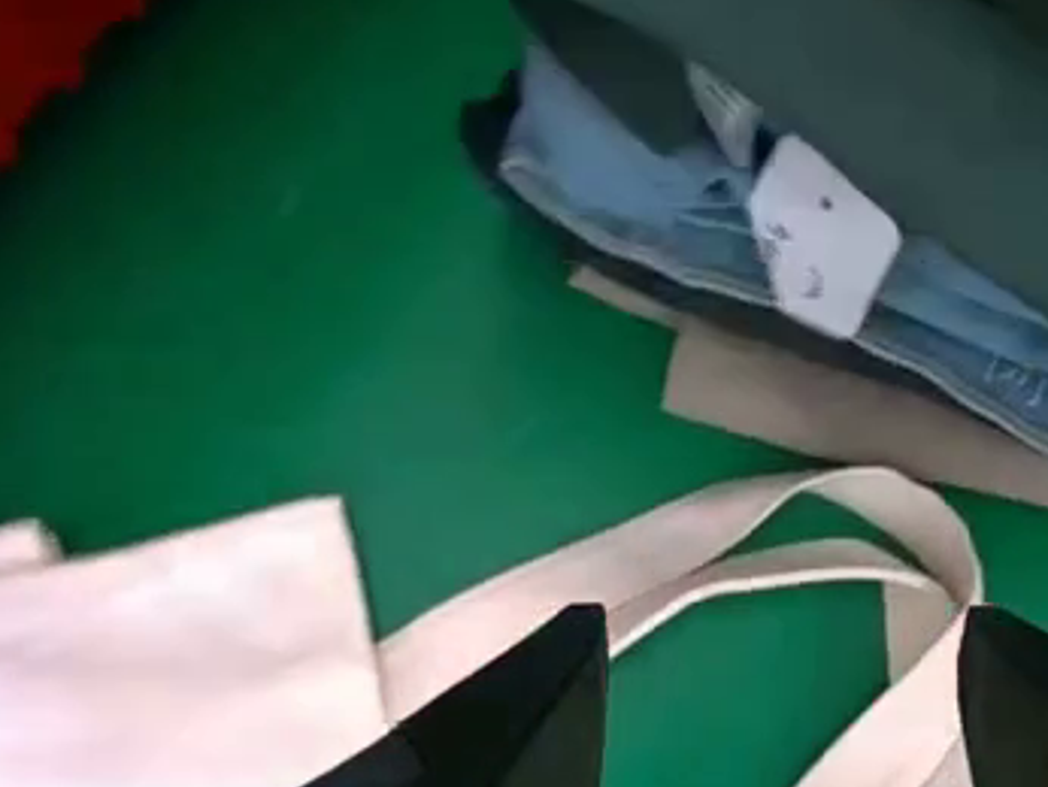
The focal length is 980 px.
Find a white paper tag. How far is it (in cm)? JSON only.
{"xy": [825, 231], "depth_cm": 19.7}
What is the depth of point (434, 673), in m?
0.266
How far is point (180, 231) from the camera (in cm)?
30.1
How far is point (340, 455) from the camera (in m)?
0.285
